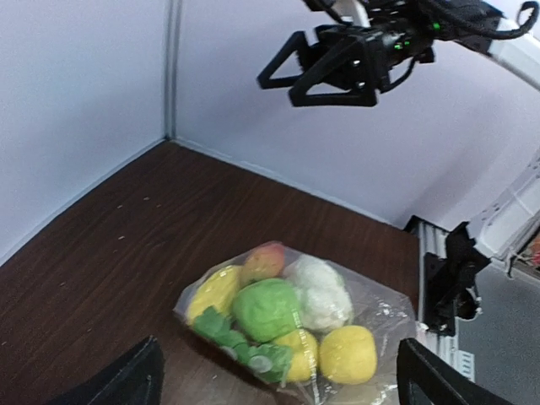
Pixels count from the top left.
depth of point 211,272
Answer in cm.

36.2 cm

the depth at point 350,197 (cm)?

69.6 cm

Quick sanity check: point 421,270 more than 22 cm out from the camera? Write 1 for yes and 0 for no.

1

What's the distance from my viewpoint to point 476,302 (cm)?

46.8 cm

